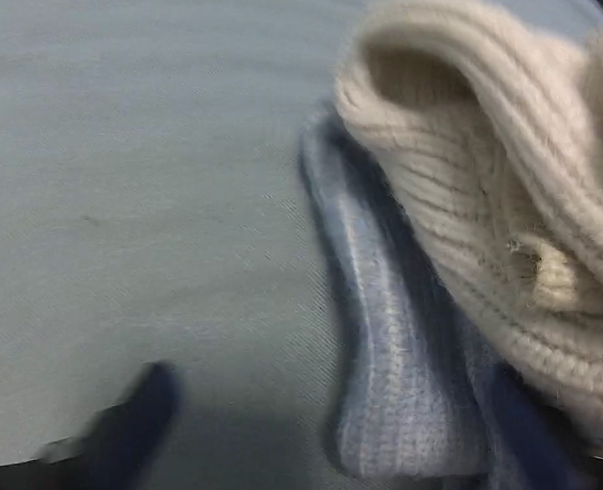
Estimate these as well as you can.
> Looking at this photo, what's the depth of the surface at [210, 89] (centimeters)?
16.6 centimeters
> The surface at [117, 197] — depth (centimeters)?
13.6 centimeters
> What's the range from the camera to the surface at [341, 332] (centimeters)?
14.2 centimeters
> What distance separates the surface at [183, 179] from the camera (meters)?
0.147 meters
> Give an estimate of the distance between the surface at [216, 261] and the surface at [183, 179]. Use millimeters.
35 millimeters
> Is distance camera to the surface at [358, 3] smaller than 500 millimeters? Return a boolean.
true
